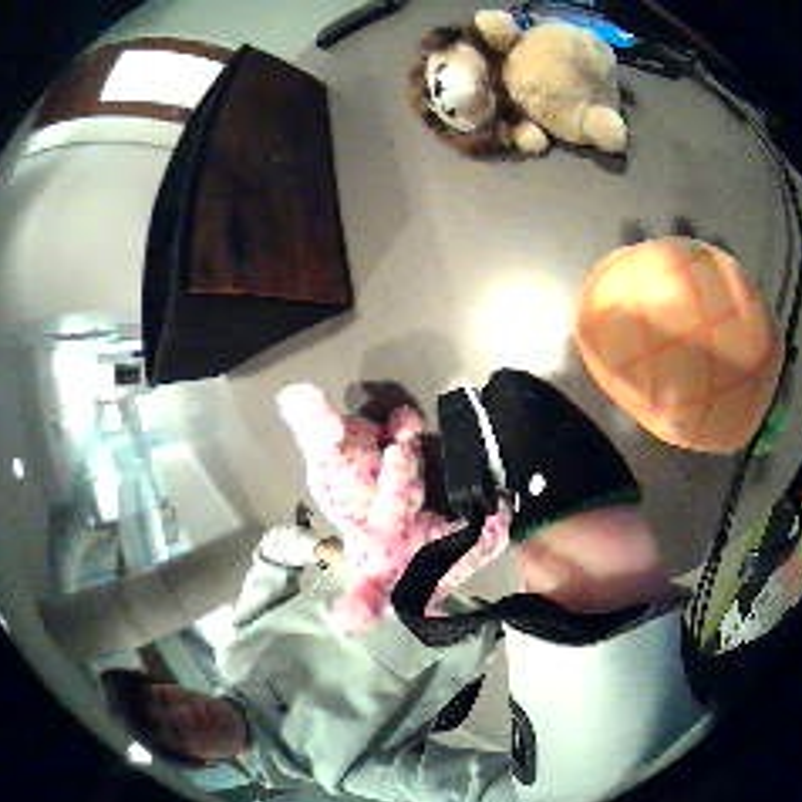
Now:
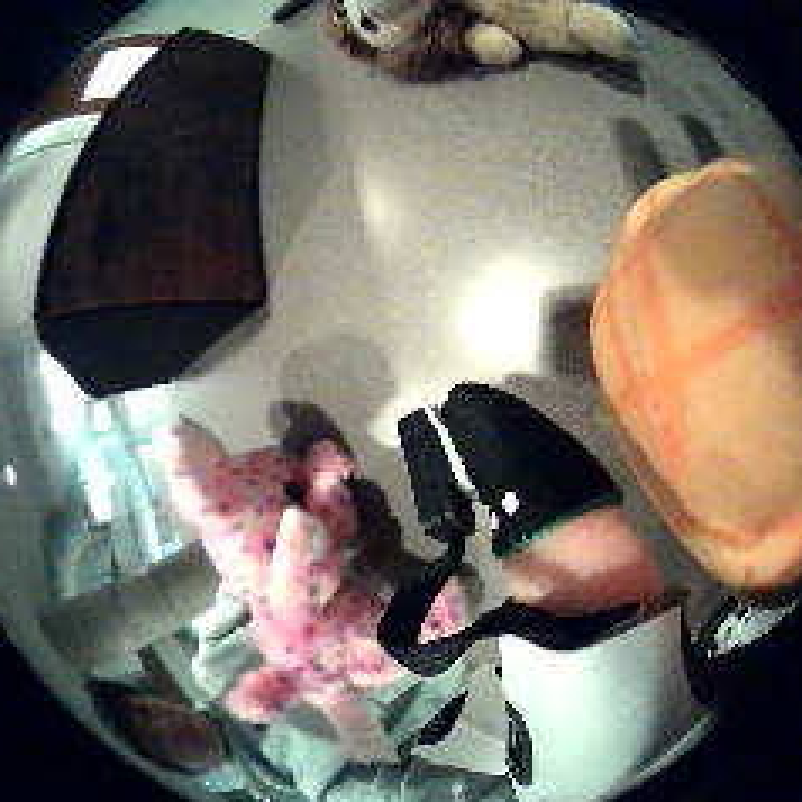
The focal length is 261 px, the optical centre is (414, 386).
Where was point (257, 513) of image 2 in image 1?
[363, 452]
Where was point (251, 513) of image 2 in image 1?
[359, 451]
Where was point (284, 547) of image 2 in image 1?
[388, 470]
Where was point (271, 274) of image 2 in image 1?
[356, 289]
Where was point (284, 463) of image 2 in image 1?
[369, 425]
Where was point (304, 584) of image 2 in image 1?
[401, 497]
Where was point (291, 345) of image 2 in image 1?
[372, 341]
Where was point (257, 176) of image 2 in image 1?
[338, 208]
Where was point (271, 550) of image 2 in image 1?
[376, 479]
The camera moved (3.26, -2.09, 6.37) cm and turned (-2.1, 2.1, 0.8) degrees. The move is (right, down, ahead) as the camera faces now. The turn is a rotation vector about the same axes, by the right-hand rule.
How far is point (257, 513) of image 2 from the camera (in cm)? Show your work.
Match in image 1: (363, 452)
Lens distortion: too large to triangulate
Depth by eye ≈ 10.0 cm
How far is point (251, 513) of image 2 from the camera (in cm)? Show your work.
Match in image 1: (359, 451)
Lens distortion: too large to triangulate
Depth by eye ≈ 9.8 cm
